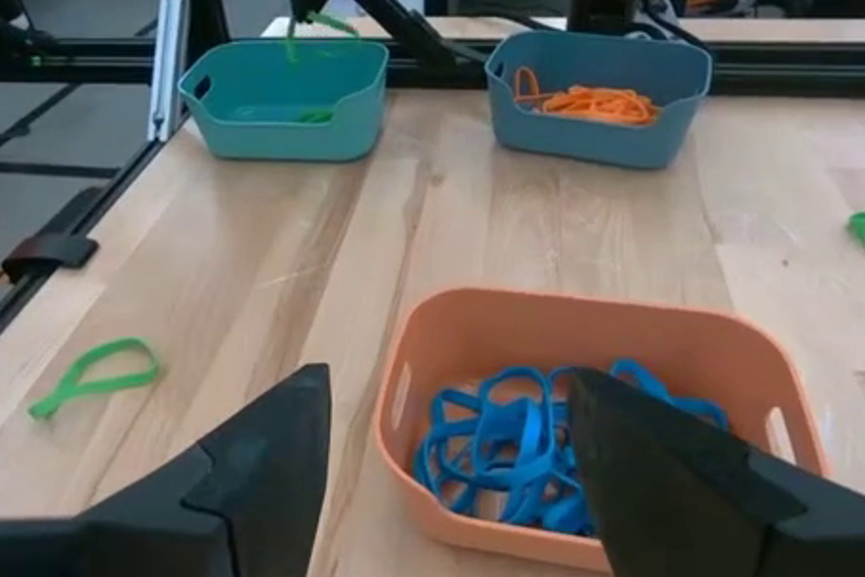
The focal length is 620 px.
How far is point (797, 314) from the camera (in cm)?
33.7
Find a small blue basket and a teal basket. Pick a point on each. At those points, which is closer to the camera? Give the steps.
Small blue basket: at (661, 69), depth: about 48.9 cm
Teal basket: at (253, 92), depth: about 53.8 cm
Depths: 48.9 < 53.8
Answer: small blue basket
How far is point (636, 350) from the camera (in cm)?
27.2
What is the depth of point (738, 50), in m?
0.557
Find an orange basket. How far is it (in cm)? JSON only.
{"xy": [478, 331], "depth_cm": 28.3}
